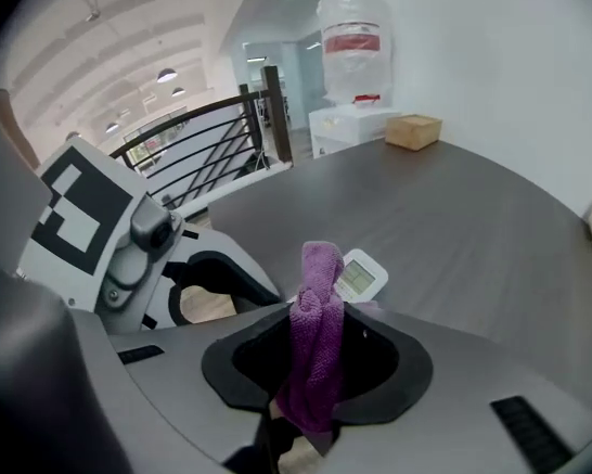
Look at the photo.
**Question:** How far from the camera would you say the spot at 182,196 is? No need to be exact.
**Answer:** ~81 in

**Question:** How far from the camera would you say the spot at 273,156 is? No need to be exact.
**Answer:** ~77 in

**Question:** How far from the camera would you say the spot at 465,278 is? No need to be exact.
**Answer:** ~5 in

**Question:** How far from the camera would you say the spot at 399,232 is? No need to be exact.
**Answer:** ~8 in

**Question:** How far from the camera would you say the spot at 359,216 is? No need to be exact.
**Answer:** ~9 in

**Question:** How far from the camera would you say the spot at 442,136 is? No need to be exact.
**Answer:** ~15 in

